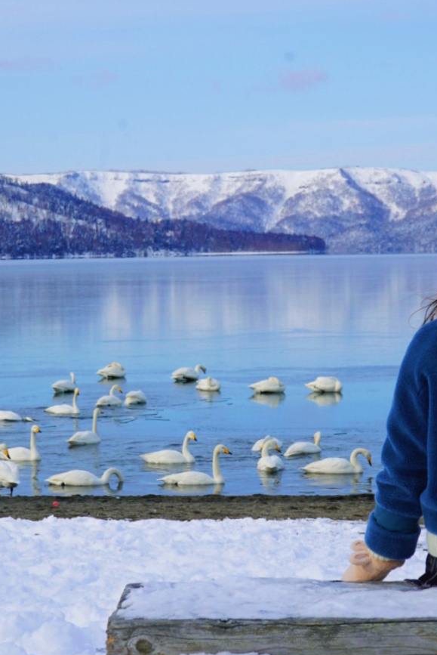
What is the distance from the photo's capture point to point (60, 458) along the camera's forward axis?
870 inches

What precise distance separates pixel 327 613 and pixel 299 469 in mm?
17000

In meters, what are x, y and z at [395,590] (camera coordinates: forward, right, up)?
(3.93, 0.62, -0.92)

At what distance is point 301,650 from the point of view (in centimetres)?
374

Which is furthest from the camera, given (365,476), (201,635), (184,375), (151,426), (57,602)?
(184,375)

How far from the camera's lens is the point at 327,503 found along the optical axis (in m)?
15.3

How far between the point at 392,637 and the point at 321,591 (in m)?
0.40

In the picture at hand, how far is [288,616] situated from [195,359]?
38.3 metres

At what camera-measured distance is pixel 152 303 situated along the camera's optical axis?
76205mm

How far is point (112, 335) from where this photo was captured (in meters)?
52.2

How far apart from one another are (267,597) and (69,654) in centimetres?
235

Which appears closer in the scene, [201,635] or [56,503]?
[201,635]

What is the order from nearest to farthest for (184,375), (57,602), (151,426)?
1. (57,602)
2. (151,426)
3. (184,375)

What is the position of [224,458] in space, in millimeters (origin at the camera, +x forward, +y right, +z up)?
(22344, 125, -2615)

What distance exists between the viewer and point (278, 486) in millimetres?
19250

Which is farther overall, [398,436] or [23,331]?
[23,331]

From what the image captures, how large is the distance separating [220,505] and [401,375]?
1172 cm

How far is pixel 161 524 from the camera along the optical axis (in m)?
11.0

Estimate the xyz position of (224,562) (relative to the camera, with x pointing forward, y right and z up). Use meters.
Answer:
(8.75, 0.05, -1.83)

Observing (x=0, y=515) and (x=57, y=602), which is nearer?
(x=57, y=602)

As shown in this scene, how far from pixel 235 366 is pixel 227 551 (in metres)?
29.9

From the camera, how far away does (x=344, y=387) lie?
107ft

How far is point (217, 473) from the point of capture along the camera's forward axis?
1948 cm
